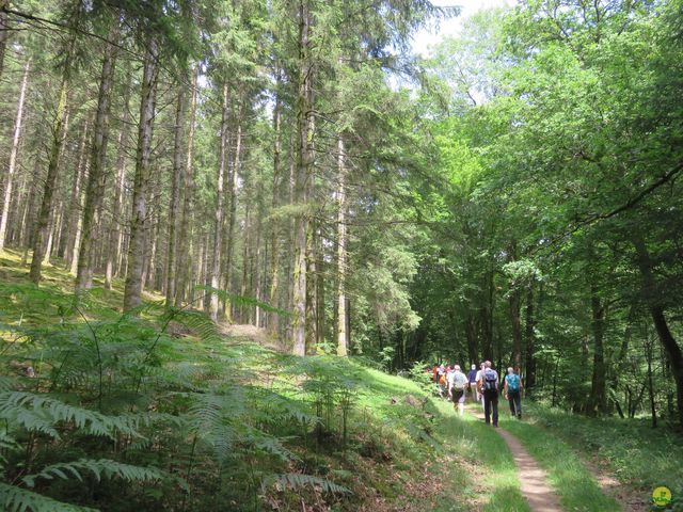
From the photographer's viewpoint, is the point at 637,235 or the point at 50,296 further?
the point at 637,235

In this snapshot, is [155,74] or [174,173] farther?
[174,173]

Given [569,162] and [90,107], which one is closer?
[569,162]

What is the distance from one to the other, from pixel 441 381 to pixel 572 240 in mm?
10924

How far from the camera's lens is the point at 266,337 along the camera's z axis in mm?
17844

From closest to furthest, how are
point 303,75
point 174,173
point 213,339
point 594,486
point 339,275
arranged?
point 213,339
point 594,486
point 303,75
point 339,275
point 174,173

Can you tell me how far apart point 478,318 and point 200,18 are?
1011 inches

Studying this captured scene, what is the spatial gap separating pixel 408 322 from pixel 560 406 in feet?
28.2

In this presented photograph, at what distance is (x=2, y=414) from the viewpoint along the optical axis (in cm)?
206

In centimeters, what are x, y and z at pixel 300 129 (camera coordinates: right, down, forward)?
(-111, -341, 1136)

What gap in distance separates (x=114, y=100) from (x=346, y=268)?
12.3 meters

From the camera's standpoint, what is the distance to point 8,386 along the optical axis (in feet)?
8.39

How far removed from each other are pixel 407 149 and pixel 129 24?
30.3ft

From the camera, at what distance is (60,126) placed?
12.0 meters

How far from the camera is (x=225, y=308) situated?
2136 centimetres

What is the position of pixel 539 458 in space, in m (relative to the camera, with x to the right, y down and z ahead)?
(4.37, 4.46, 9.31)

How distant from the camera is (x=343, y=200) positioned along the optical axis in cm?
1800

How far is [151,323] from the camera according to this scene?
5105 millimetres

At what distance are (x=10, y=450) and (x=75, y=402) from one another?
1.79 feet

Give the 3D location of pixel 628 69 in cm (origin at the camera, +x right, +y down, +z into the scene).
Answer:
(845, -549, 1245)

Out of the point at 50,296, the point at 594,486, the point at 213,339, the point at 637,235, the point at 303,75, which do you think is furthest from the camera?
the point at 303,75

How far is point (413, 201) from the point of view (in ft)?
39.4

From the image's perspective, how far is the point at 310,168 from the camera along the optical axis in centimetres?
1188
